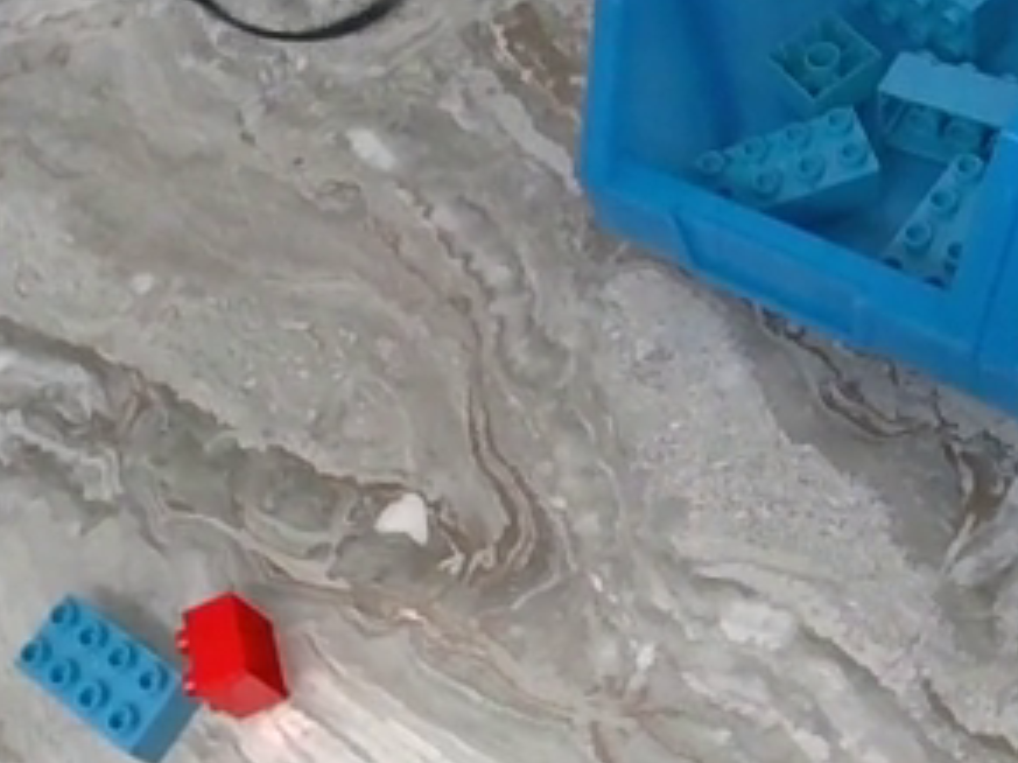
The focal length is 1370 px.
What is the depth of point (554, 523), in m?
0.48
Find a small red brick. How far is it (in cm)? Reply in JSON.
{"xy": [232, 649], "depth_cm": 45.3}
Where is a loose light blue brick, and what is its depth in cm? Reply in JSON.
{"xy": [110, 677], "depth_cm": 47.4}
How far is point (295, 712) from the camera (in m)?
0.47
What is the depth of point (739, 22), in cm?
49.9
